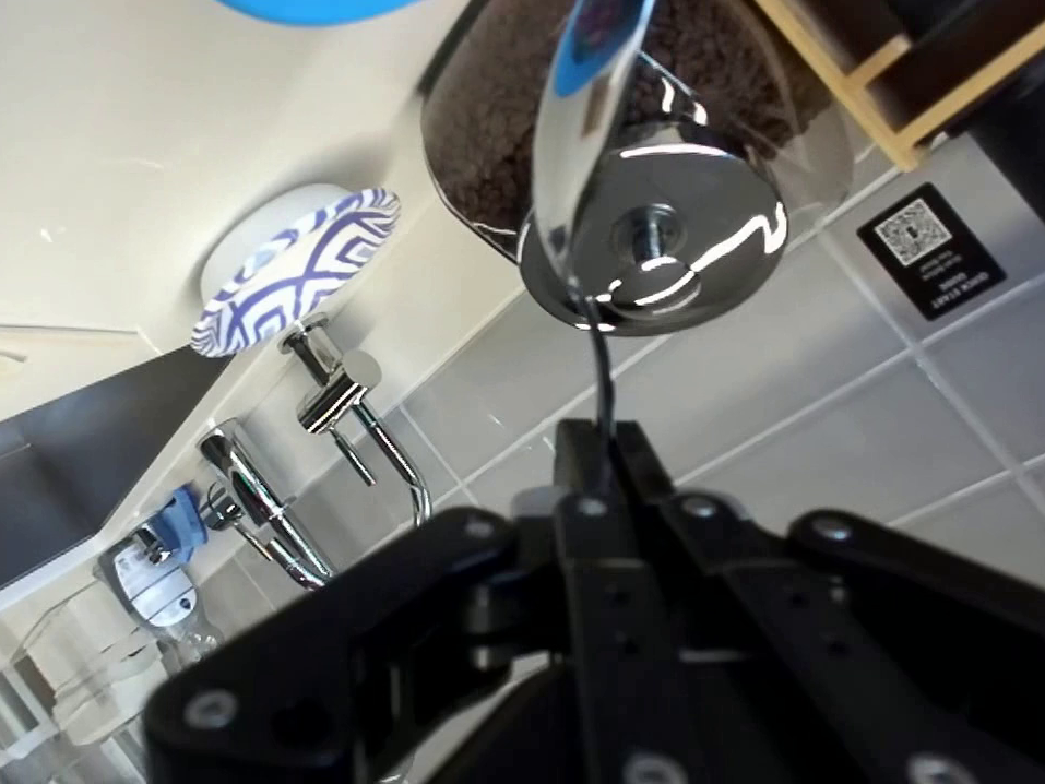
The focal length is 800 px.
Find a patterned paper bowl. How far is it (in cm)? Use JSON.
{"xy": [319, 252], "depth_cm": 54.0}
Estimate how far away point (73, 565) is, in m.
1.007
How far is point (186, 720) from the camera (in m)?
0.082
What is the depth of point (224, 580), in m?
1.070
